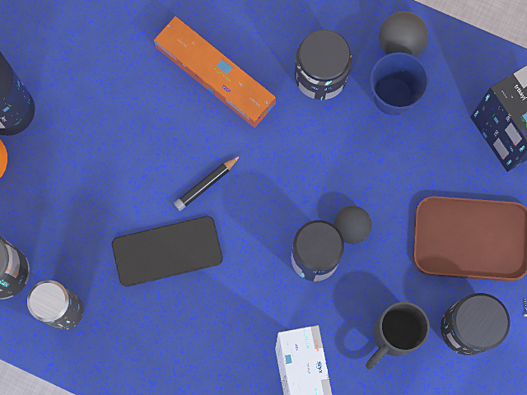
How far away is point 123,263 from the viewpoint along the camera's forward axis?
63.86 inches

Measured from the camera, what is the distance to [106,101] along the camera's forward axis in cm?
167.5

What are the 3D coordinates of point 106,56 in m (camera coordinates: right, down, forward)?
(-0.226, -0.203, 1.688)

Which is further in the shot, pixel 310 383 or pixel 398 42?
pixel 398 42

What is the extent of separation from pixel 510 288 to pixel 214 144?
45.9 centimetres

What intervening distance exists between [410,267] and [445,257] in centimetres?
5.0

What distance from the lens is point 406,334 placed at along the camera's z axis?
1608mm

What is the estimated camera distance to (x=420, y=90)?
162.9cm

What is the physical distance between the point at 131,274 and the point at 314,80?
36.7cm

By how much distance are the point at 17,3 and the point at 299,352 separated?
71.5 centimetres

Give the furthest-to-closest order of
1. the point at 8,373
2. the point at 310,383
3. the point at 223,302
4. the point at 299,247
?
the point at 8,373
the point at 223,302
the point at 299,247
the point at 310,383

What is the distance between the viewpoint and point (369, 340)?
5.284 ft

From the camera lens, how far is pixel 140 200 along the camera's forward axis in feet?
5.405

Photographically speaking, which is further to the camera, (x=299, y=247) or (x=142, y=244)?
(x=142, y=244)

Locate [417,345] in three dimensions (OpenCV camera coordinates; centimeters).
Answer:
(20.3, 19.4, 154.0)

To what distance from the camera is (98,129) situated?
5.469 ft

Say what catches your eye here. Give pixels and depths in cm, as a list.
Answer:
- cup (398, 82): 167.7 cm

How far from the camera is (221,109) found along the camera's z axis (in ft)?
5.490
